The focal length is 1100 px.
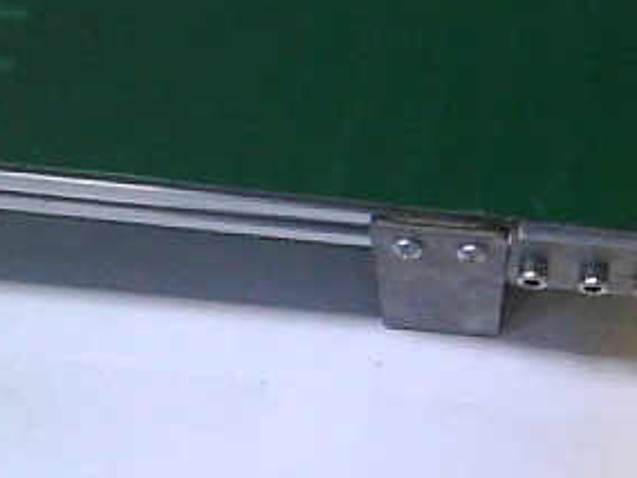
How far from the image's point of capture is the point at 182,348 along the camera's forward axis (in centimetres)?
32.5

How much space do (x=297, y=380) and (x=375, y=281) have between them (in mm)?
36

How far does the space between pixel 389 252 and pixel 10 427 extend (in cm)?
12.3

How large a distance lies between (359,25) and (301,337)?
0.306 feet

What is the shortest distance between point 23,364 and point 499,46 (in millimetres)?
162

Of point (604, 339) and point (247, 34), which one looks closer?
point (247, 34)

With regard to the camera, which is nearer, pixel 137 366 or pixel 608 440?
pixel 608 440

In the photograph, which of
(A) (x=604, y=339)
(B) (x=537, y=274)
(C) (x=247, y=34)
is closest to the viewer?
(B) (x=537, y=274)

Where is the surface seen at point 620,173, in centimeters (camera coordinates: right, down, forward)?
(7.2, -1.6, 25.9)

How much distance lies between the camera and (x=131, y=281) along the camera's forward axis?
33.5 centimetres

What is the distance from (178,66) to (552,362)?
0.431ft

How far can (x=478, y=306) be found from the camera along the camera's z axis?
0.297m

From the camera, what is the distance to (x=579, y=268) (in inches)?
10.20

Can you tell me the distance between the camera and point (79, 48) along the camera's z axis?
0.285 meters

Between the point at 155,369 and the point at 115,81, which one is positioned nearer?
the point at 115,81

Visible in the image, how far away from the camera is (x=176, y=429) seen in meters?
0.315

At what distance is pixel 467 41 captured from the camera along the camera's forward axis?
27.7 centimetres

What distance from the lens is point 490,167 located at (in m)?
0.262

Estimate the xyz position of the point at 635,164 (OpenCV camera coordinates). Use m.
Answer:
(0.076, -0.018, 0.259)

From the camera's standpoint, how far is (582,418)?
0.306 metres

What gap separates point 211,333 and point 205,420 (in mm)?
26

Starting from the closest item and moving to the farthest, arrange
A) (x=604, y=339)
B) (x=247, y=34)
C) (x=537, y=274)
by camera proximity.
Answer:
(x=537, y=274) → (x=247, y=34) → (x=604, y=339)

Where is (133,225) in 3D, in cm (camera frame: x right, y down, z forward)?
(-4.5, -0.3, 28.4)
